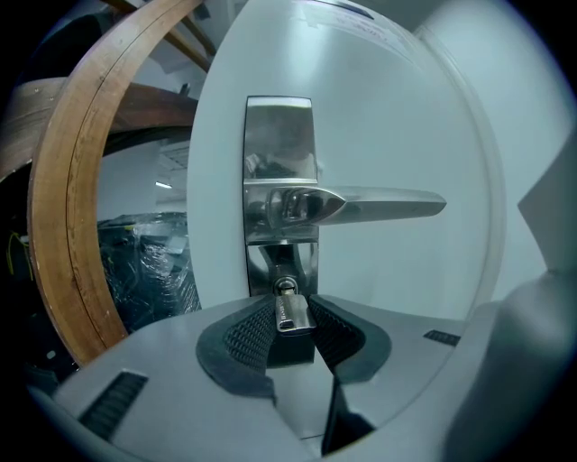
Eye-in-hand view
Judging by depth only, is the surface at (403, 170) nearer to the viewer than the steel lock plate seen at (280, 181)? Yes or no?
No
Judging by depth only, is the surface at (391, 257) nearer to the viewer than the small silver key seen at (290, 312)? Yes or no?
No
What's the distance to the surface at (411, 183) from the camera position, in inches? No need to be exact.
5 inches
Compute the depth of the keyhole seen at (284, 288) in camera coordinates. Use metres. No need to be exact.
0.11 metres
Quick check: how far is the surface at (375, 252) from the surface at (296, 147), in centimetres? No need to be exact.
13 centimetres
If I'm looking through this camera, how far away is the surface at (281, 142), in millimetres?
101 millimetres
